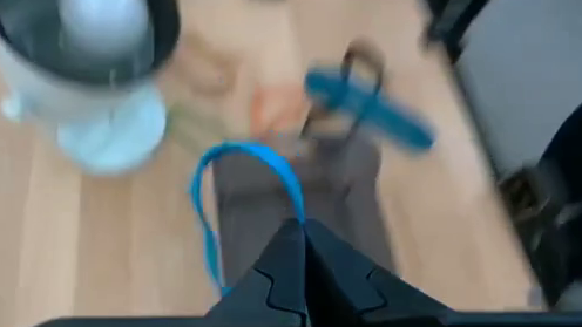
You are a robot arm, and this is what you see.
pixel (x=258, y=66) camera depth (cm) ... 44.3
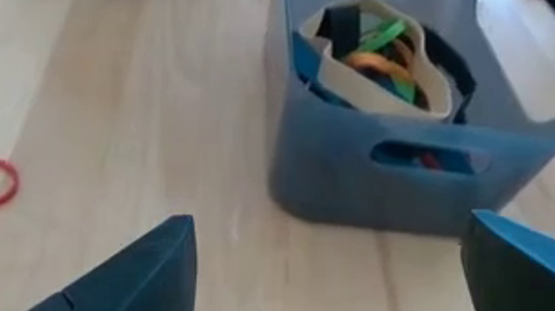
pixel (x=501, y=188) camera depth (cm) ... 29.0
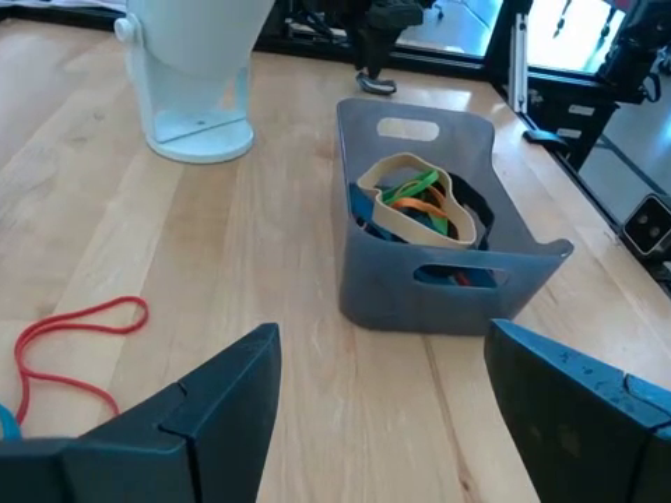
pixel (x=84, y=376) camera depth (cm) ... 25.2
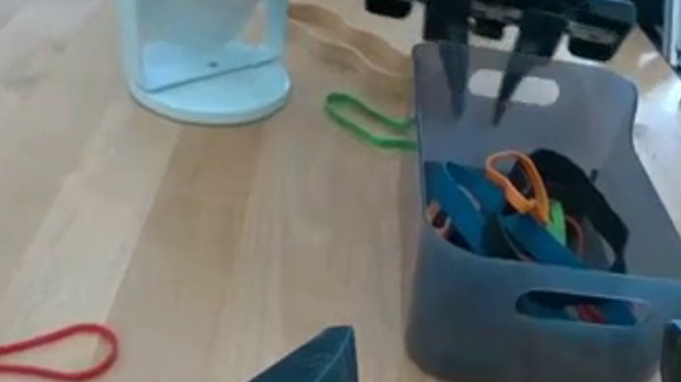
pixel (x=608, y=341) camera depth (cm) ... 27.7
